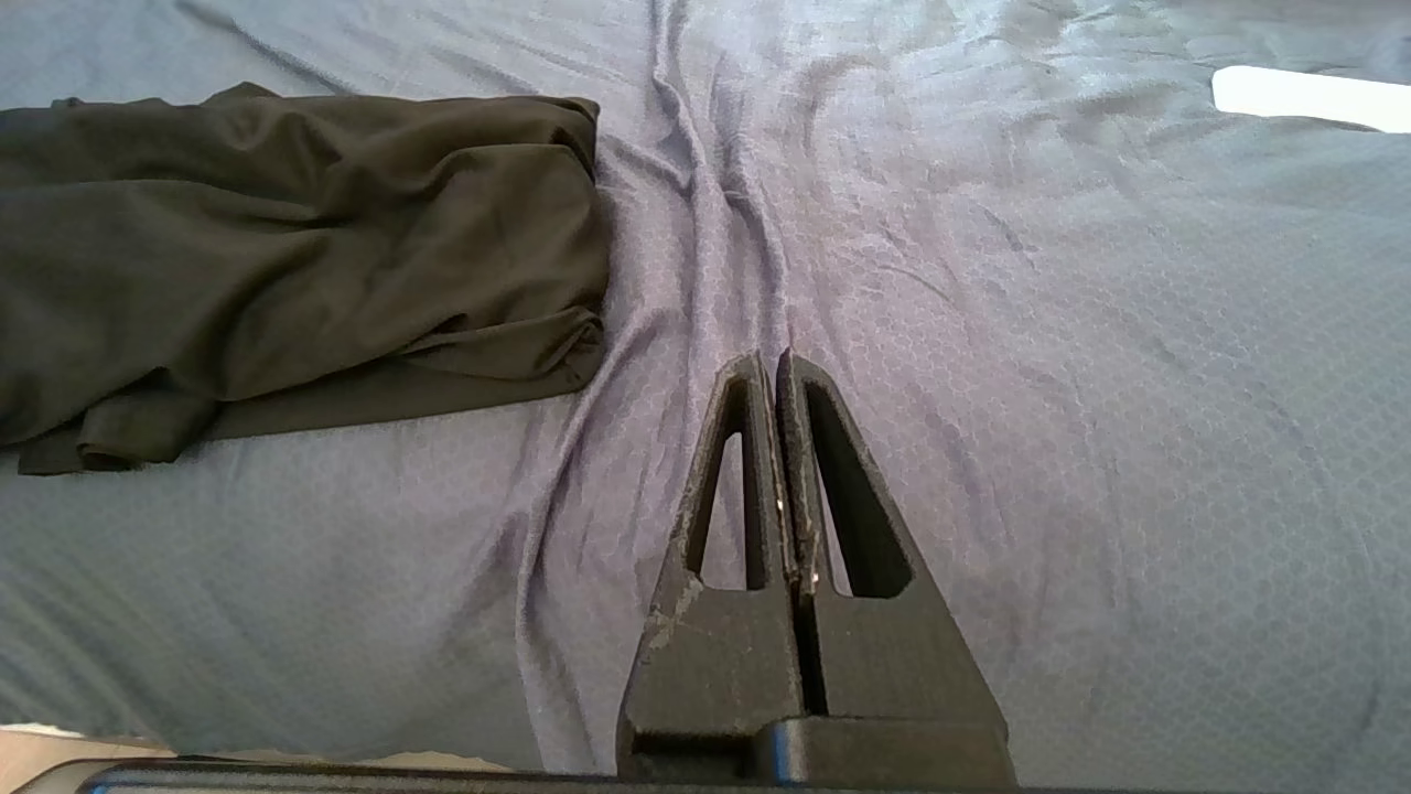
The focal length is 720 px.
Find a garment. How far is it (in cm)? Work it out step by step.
Location: (288, 243)
Edges: (284, 97), (314, 428)
Size in the image = sqrt((314 - 284)^2 + (428 - 97)^2) = 332 px
True size ≈ 15.5 cm
Depth = focal length * true size / size in the image = 720 * 15.5 / 332 = 33.6 cm
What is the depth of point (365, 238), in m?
0.320
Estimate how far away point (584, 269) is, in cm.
31.6
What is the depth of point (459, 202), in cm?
31.5
